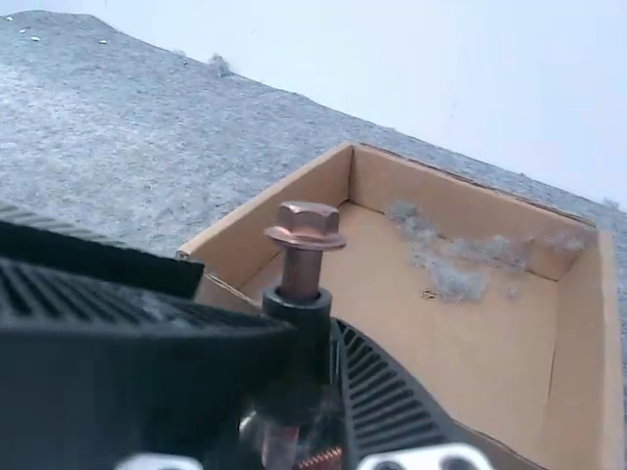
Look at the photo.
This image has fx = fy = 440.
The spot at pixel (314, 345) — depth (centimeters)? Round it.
12 centimeters, roughly.
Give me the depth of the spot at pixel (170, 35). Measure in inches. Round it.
About 21 inches.
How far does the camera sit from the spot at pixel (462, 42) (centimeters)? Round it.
38 centimeters, roughly.
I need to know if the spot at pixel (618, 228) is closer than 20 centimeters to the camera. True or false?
false
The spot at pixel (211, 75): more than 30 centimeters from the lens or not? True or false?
true
